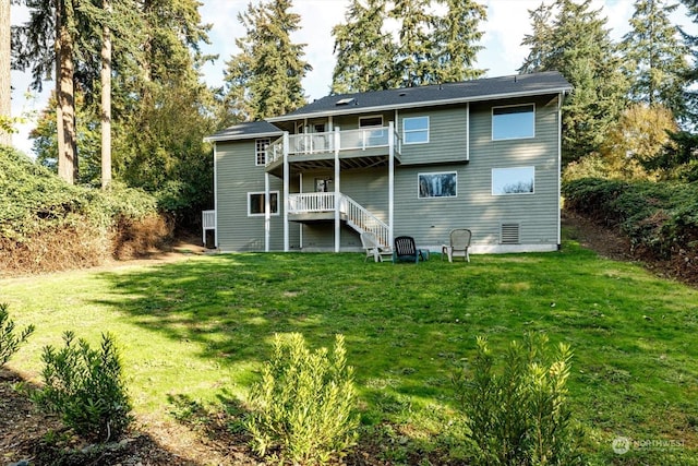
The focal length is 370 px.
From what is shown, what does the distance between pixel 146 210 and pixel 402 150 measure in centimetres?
1155

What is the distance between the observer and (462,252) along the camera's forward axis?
12.0 meters

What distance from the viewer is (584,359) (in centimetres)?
400

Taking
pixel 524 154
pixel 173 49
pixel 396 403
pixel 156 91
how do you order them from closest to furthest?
pixel 396 403 → pixel 524 154 → pixel 156 91 → pixel 173 49

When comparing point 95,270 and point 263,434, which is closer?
point 263,434

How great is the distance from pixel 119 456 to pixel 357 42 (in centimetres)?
3213

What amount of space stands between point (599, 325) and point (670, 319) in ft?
4.14

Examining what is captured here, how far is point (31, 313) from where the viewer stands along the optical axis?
5.79 meters

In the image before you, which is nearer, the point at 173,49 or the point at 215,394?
the point at 215,394

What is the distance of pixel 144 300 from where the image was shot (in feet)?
22.3

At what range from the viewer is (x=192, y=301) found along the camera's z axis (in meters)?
6.71

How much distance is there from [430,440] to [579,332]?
3.52 meters

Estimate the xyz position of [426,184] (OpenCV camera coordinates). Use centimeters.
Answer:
(324, -199, 1539)

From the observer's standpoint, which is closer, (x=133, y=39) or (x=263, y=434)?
(x=263, y=434)

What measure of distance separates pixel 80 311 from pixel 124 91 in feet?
59.3

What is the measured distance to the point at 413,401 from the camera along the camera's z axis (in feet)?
10.1

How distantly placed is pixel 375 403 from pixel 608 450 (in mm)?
1588

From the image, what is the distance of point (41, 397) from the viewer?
7.61 feet

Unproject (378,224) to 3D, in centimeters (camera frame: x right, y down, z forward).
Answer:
(120, -35, 1479)

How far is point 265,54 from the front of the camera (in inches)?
1235

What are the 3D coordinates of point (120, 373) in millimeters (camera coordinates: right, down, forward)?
(-1571, 968, 2547)

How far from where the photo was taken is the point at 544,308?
20.0ft

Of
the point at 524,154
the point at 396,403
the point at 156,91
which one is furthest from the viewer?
the point at 156,91
